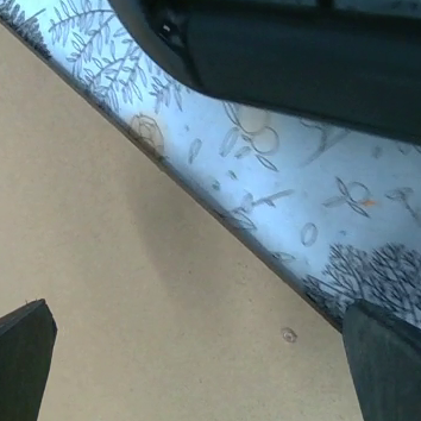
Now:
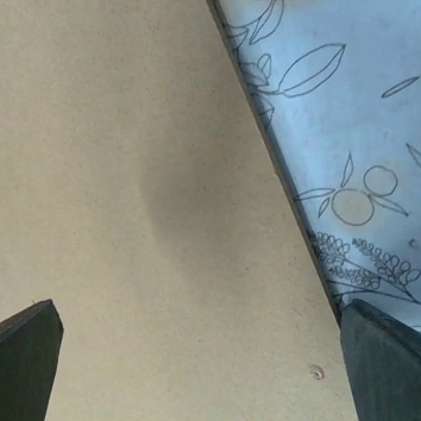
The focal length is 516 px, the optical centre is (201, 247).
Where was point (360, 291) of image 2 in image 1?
moved
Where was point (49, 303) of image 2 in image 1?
on the gripper
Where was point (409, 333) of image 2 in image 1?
on the gripper
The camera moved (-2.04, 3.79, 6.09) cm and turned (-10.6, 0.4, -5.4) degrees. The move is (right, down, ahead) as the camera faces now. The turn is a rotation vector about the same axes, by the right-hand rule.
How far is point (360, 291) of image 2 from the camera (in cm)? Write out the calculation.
Match in image 1: it moved, so can't triangulate
Depth by eye: about 14.6 cm
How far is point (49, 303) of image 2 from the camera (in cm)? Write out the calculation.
Match in image 1: it moves with the camera, so can't triangulate
Depth by eye: about 14.1 cm
